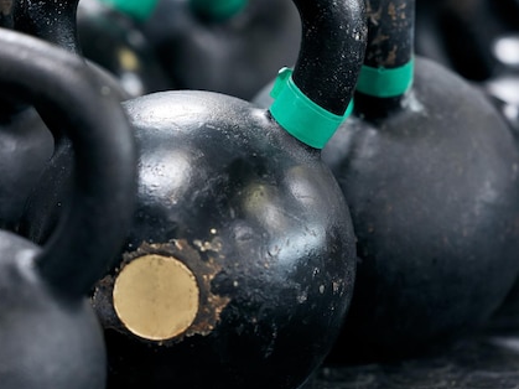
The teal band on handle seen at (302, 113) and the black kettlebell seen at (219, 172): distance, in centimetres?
6.4

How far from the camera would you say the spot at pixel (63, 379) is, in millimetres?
981

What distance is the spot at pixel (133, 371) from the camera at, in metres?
1.094

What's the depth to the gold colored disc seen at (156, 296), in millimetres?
1086

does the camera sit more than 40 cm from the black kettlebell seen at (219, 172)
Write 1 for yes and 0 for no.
1

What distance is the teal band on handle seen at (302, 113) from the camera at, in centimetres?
112.5

